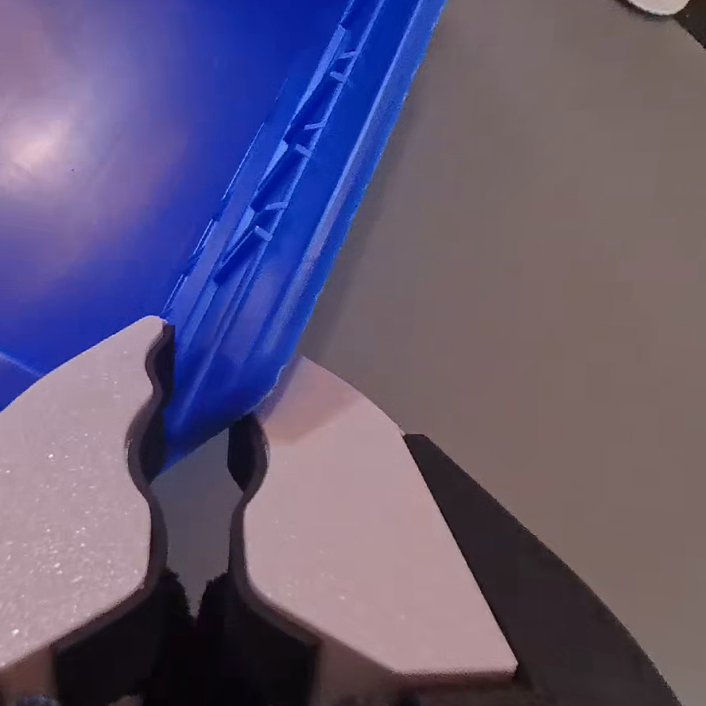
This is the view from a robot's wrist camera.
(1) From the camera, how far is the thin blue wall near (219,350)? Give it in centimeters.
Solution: 10.7 cm.
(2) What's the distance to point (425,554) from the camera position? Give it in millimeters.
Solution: 81 mm.
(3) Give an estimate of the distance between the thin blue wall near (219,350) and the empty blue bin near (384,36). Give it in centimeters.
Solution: 7.4 cm.
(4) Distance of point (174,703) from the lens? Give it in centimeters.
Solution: 15.9 cm.
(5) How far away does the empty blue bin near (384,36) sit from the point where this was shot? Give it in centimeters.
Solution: 13.5 cm.
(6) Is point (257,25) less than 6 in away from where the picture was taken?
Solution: No.
